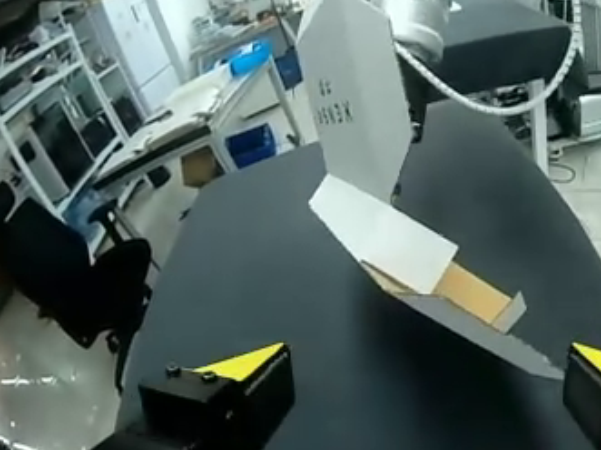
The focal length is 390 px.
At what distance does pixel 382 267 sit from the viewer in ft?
0.712

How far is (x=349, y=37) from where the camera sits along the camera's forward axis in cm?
19.5

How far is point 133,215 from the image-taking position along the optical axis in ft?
10.468

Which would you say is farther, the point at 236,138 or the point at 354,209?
the point at 236,138

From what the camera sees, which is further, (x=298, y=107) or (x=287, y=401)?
(x=298, y=107)

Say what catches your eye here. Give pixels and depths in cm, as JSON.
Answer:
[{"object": "box", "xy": [427, 280], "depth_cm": 20.7}]

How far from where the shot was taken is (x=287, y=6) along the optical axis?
408.8 centimetres

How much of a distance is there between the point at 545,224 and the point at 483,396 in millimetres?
245

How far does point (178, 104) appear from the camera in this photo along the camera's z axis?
171.9 cm

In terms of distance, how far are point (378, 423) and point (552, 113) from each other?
5.888ft

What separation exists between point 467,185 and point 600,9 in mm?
1641

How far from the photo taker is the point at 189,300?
625 mm

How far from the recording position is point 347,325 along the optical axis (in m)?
0.444

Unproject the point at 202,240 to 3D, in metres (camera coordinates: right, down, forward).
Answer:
(-0.198, 0.030, 0.747)

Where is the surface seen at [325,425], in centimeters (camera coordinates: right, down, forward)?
(1.3, 20.7, 36.1)

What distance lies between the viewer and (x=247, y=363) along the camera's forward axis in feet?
0.336

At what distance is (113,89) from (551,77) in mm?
3777

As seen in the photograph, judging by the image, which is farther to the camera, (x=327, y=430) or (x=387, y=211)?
(x=327, y=430)
